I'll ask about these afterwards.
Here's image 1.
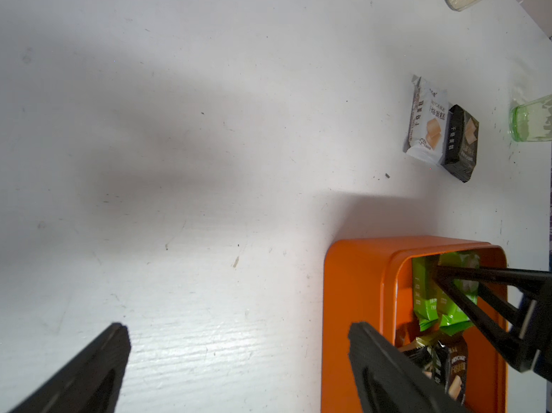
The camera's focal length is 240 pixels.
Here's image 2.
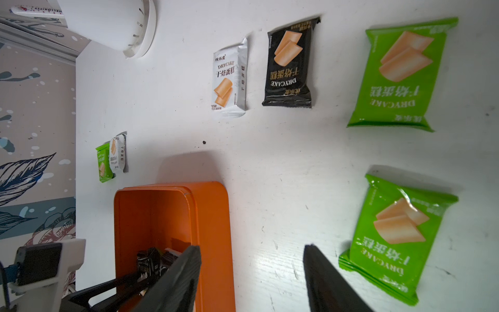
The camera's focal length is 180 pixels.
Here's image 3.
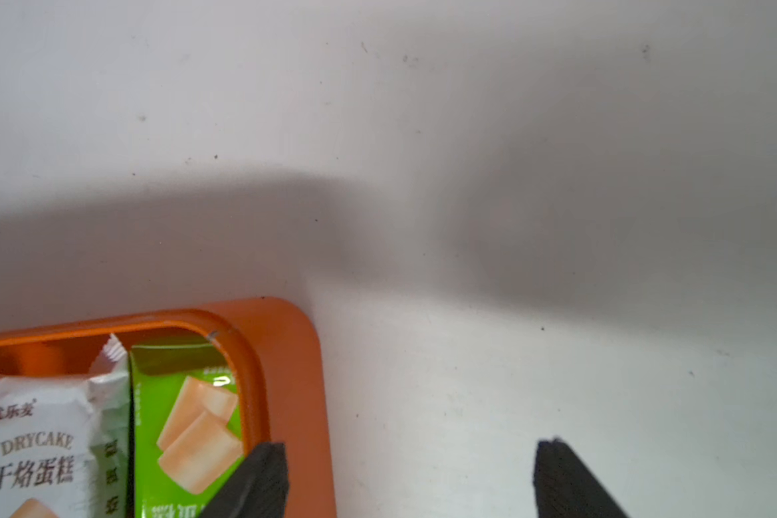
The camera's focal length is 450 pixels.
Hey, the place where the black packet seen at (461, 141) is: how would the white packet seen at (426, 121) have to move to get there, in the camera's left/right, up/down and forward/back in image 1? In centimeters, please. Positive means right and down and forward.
+6.6, +1.3, +3.1

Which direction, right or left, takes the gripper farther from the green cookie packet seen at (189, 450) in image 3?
right

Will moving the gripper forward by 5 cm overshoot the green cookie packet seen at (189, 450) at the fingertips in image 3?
Yep

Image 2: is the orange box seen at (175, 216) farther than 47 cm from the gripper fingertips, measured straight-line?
Nope

